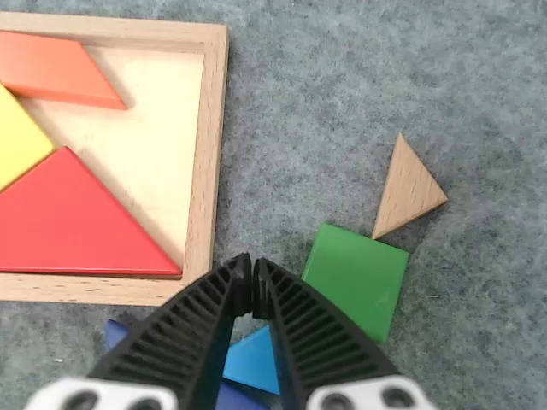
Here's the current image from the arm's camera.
Am I right that the tan triangle at [409, 189] is closer to the camera than the blue triangle at [255, 361], or not? Return a boolean.
=> false
Point [169, 88] or the green square at [358, 277], which one's closer? Tell me briefly.
=> the green square at [358, 277]
Does the gap between the lens and point [251, 192] exceed 300 millimetres? Return a boolean.
=> false
Looking at this photo, what's the depth of point [40, 199]? Tell me briefly.
=> Roughly 149 millimetres.
Does the gap between the lens and point [326, 91] exceed 80 millimetres? Return a boolean.
=> true
Camera-to-point [442, 105] range? Tell me briefly.
=> Somewhere near 177 millimetres.
Tell me the distance between the camera and point [190, 64]. Answer in a sentence.
=> Its depth is about 177 millimetres.
Camera distance of point [273, 43]? Tell me briefly.
=> About 185 millimetres from the camera.
